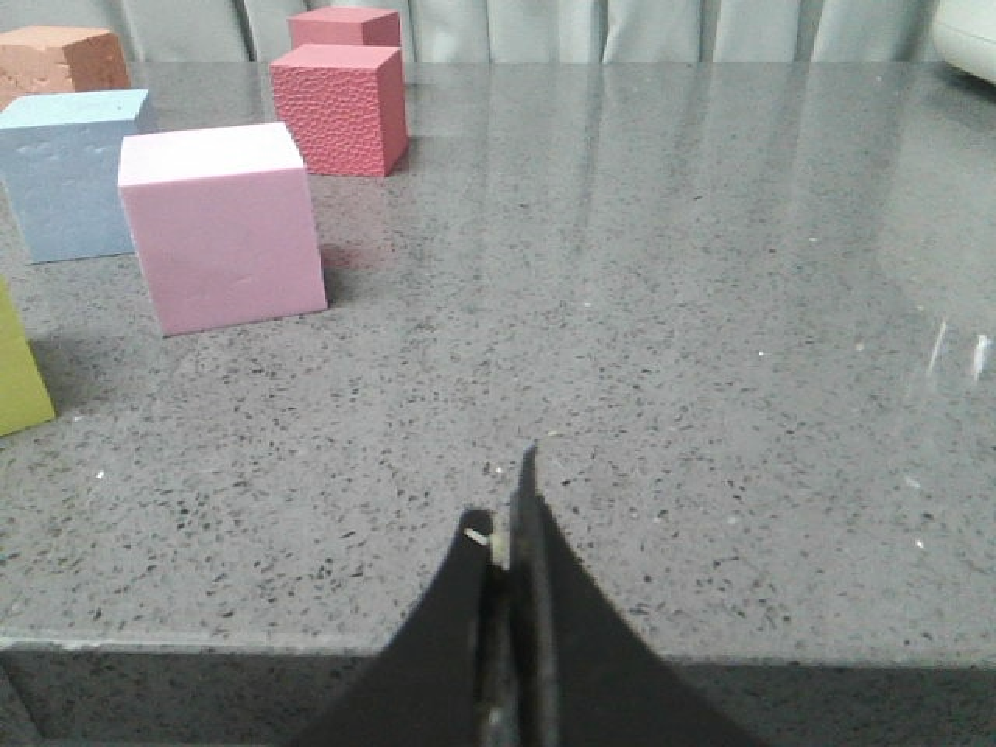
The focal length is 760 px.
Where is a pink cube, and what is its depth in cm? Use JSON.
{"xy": [215, 201], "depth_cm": 27.1}
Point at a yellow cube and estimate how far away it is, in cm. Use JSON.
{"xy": [25, 405], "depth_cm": 24.0}
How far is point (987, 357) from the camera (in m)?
0.28
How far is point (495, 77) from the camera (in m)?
0.66
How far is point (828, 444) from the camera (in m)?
0.23
